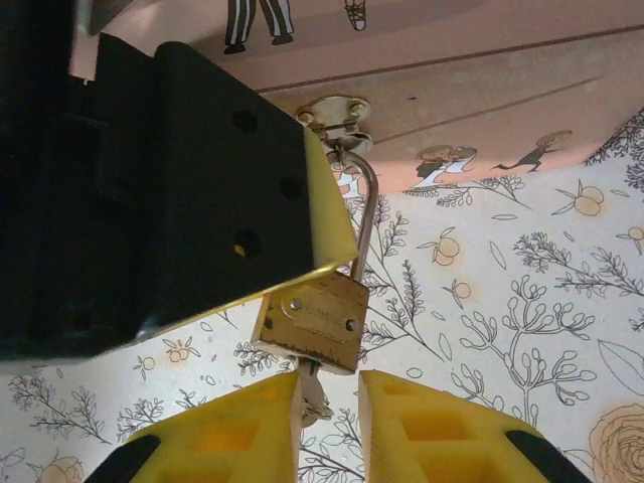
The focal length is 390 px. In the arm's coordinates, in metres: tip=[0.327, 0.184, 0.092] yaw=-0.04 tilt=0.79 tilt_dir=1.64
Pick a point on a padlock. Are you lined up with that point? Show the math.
Padlock: at (314, 320)
Where the gripper would land, going straight down: (333, 390)
Gap right in the image ≈ -0.004 m
Gap up in the image ≈ 0.018 m
Image right, in the arm's axes = (cos(yaw), sin(yaw)) = (cos(-0.04), sin(-0.04)) = (0.999, -0.040)
Image up, in the arm's axes = (-sin(yaw), cos(yaw)) = (0.040, 0.999)
Move = gap right * image right + gap up * image up = -0.004 * (0.999, -0.040) + 0.018 * (0.040, 0.999) = (-0.003, 0.018) m
New position = tip + move = (0.327, 0.184) + (-0.003, 0.018) = (0.324, 0.202) m
Distance to move = sqrt((-0.003)^2 + 0.018^2) = 0.018 m
Lined up (within 0.02 m)? 0.018 < 0.02, so yes
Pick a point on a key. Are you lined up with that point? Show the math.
Key: at (314, 404)
Where the gripper would land, going straight down: (333, 390)
Gap right in the image ≈ -0.005 m
Gap up in the image ≈ -0.003 m
Image right, in the arm's axes = (cos(yaw), sin(yaw)) = (cos(-0.04), sin(-0.04)) = (0.999, -0.040)
Image up, in the arm's axes = (-sin(yaw), cos(yaw)) = (0.040, 0.999)
Move = gap right * image right + gap up * image up = -0.005 * (0.999, -0.040) + (-0.003) * (0.040, 0.999) = (-0.005, -0.003) m
New position = tip + move = (0.327, 0.184) + (-0.005, -0.003) = (0.322, 0.181) m
Distance to move = sqrt((-0.005)^2 + (-0.003)^2) = 0.006 m
Lined up (within 0.02 m)? 0.006 < 0.02, so yes
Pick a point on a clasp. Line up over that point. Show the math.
Clasp: at (337, 109)
Where the gripper would land, going straight down: (333, 390)
Gap right in the image ≈ 0.004 m
Gap up in the image ≈ 0.080 m
Image right, in the arm's axes = (cos(yaw), sin(yaw)) = (cos(-0.04), sin(-0.04)) = (0.999, -0.040)
Image up, in the arm's axes = (-sin(yaw), cos(yaw)) = (0.040, 0.999)
Move = gap right * image right + gap up * image up = 0.004 * (0.999, -0.040) + 0.080 * (0.040, 0.999) = (0.007, 0.080) m
New position = tip + move = (0.327, 0.184) + (0.007, 0.080) = (0.334, 0.264) m
Distance to move = sqrt(0.007^2 + 0.080^2) = 0.080 m
Lined up to begin with (within 0.02 m)? 0.080 >= 0.02, so no
